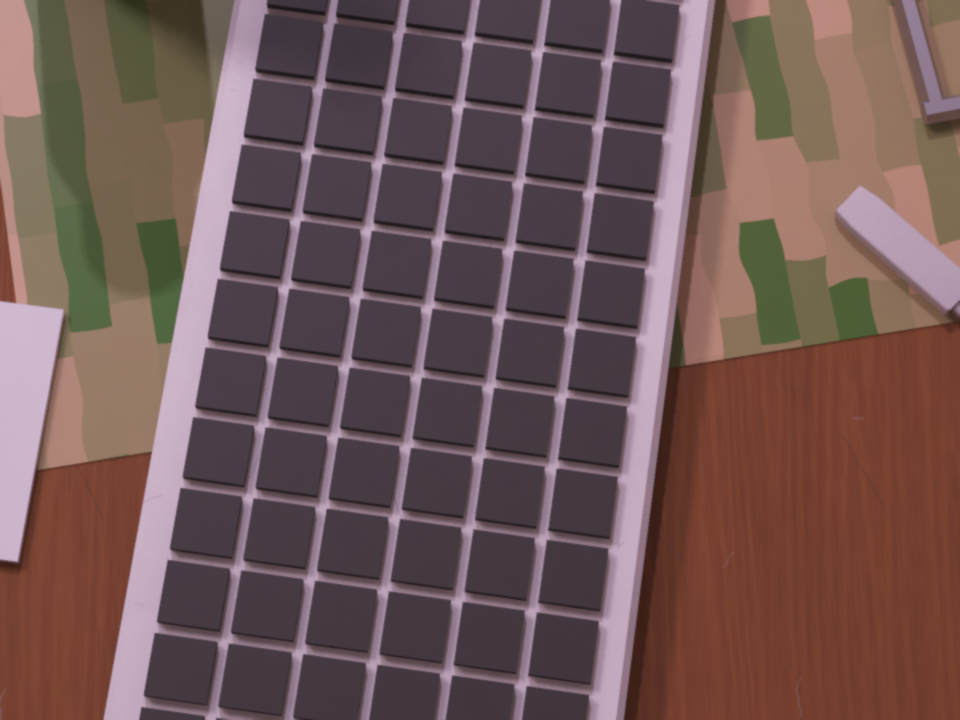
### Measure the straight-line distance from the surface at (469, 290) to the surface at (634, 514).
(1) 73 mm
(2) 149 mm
1

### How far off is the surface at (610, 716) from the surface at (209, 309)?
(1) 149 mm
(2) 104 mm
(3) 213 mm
1

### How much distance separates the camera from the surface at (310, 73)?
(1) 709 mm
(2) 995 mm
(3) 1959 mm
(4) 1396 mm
1

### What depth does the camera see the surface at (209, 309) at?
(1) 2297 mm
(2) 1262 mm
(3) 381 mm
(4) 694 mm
4

